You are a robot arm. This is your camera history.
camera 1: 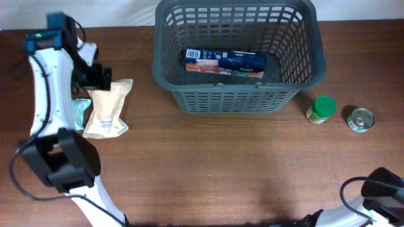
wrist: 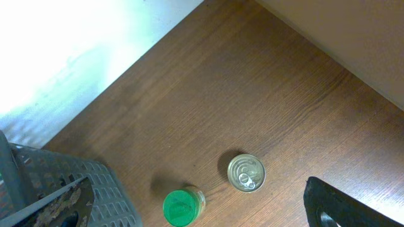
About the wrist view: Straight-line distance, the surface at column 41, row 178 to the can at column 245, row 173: 34.7 centimetres.
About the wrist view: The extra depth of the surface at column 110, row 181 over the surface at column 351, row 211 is 41.1 centimetres.
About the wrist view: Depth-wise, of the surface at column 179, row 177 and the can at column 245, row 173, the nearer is the can at column 245, row 173.
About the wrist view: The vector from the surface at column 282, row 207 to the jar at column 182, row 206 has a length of 20.4 centimetres.
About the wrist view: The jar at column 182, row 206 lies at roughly 37.9 centimetres from the camera.
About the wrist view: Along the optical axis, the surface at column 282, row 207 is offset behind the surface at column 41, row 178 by 11.6 centimetres.
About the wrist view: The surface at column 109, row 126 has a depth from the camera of 55.8 centimetres.
